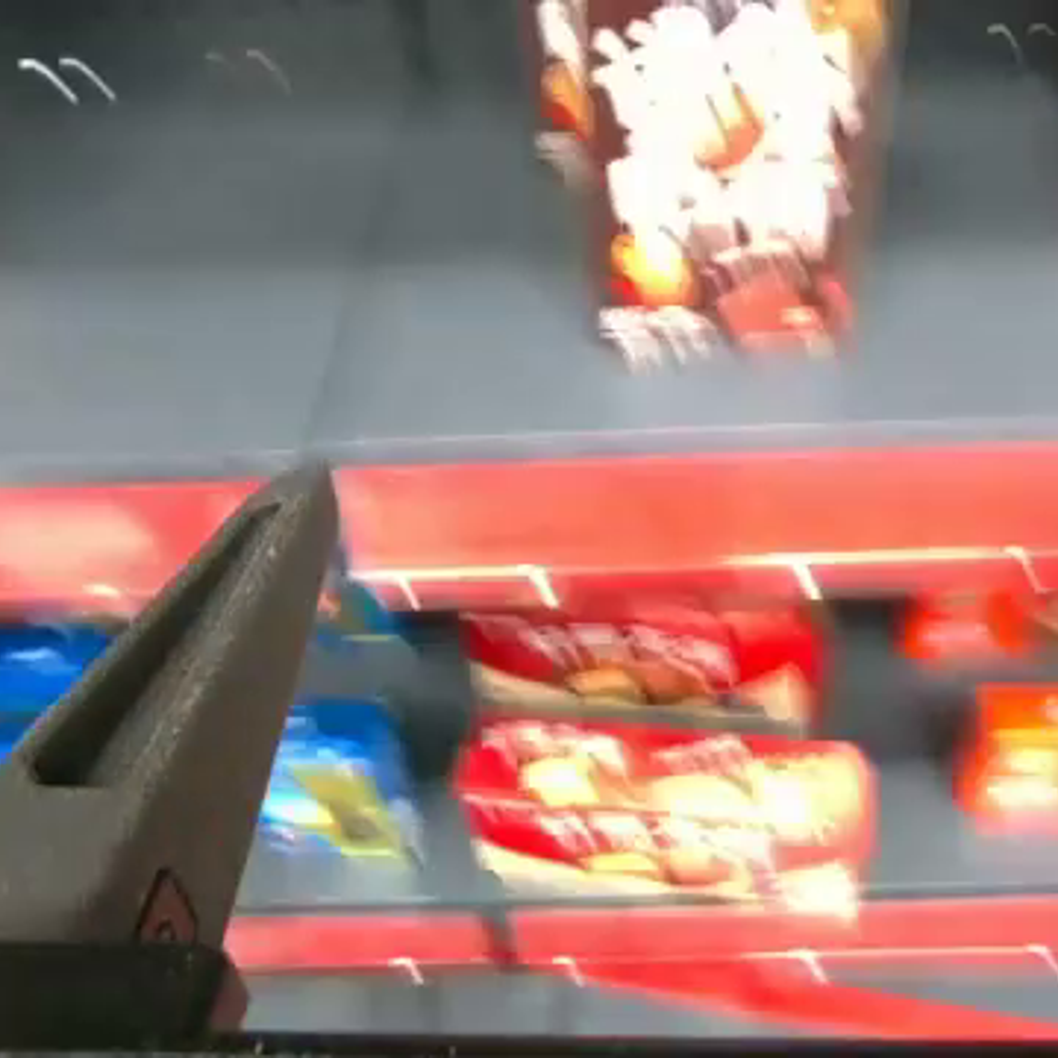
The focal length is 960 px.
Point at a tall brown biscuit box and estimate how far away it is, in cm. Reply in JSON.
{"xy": [736, 83], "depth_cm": 28.4}
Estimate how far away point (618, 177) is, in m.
0.302
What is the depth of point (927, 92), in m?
0.487
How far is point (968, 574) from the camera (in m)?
0.354
